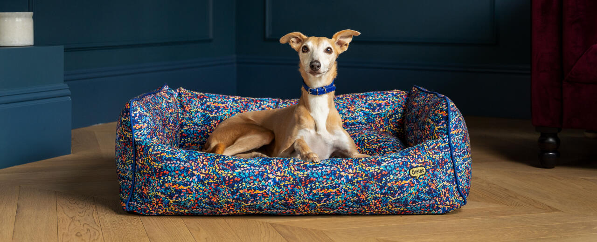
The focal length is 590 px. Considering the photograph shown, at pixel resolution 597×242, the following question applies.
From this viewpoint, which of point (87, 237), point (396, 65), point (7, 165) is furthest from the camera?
point (396, 65)

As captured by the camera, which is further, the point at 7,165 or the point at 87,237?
the point at 7,165

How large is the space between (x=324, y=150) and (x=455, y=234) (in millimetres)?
736

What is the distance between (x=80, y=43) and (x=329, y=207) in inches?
108

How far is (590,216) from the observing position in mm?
2273

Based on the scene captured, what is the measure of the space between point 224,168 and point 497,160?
1.76 meters

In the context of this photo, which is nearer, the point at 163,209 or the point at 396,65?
the point at 163,209

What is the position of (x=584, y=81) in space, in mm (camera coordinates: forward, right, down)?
(2861, 1382, -191)

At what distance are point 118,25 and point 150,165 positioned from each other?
2587 millimetres

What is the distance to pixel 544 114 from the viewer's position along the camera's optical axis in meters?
3.02

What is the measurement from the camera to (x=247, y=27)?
5.61 metres

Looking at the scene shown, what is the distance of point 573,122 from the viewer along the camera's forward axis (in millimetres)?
2947

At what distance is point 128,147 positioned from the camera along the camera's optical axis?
7.64ft

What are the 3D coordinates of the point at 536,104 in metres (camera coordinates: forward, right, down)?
(3.04, 1.22, -0.09)

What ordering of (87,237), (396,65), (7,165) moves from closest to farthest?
(87,237)
(7,165)
(396,65)

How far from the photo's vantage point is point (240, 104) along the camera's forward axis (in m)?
3.33

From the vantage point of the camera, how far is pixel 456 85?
4871mm

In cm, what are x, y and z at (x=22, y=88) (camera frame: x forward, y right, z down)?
(316, -148, -18)

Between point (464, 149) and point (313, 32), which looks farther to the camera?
point (313, 32)

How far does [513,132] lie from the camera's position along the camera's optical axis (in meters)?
4.08

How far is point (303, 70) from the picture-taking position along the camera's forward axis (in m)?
2.50

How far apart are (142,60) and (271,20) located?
132 cm

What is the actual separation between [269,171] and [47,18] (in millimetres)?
2536
